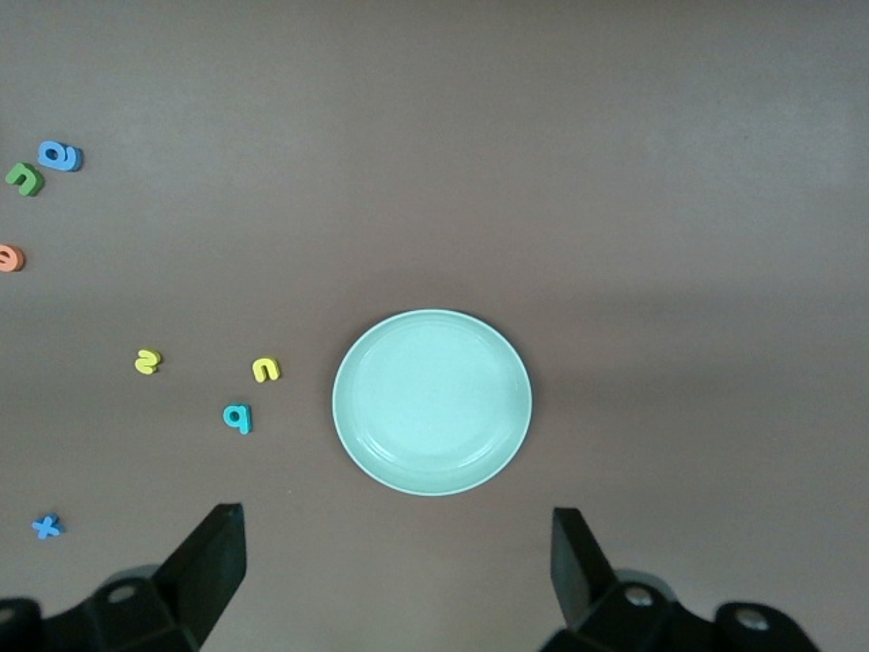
From the lens, the blue plate is about 21 inches away.
The physical width of the blue plate comes out to 8 inches.
